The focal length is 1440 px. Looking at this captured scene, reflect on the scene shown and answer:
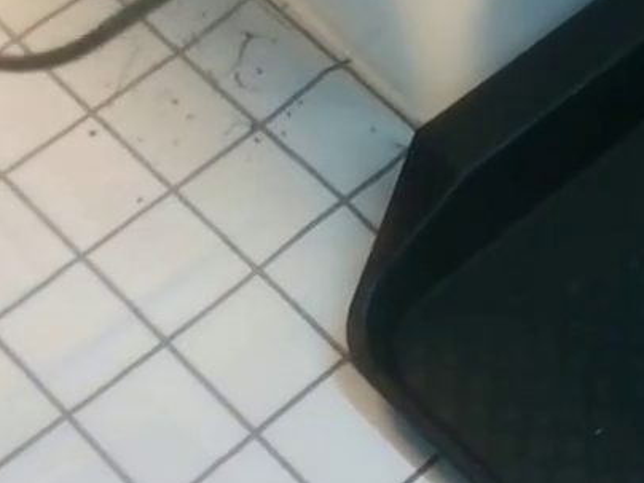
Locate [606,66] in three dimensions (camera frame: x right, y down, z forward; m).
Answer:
(0.097, -0.061, 0.494)

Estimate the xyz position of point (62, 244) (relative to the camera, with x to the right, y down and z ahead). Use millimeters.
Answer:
(-91, 2, 533)

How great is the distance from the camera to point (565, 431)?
1.497ft

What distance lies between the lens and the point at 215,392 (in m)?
0.493

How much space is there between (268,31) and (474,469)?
0.202 metres

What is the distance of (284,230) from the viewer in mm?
521

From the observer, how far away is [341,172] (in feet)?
1.734

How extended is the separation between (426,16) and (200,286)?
127 mm

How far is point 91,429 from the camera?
49.4cm

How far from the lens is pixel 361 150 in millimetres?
533

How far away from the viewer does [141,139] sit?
55.1cm

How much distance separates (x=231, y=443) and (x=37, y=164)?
0.138 meters

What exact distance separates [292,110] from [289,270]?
0.068 m

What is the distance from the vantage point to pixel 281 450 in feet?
1.567

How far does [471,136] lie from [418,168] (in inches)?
0.82

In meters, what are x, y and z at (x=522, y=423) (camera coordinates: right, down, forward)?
(0.064, 0.058, 0.460)

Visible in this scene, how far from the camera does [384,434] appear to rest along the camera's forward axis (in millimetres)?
474

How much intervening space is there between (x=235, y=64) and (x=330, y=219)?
8.0cm
